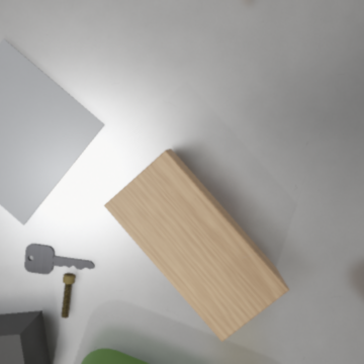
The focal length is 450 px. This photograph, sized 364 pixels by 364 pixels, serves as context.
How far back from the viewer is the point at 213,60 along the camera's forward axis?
1.024 feet

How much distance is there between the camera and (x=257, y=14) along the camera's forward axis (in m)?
0.31

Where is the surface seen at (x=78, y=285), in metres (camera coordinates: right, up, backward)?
(-0.077, -0.077, -0.330)

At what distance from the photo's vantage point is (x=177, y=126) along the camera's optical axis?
0.32 metres

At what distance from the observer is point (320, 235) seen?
320 millimetres

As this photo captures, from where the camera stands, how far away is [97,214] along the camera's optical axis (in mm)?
325

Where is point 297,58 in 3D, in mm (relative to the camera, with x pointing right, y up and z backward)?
(76, 82, -310)

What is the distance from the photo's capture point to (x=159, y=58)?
31.3 centimetres

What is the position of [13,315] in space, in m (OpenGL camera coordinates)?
(-0.126, -0.101, -0.327)

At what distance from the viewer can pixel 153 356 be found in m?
0.33

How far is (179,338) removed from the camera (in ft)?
1.08

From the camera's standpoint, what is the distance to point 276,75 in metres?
0.31
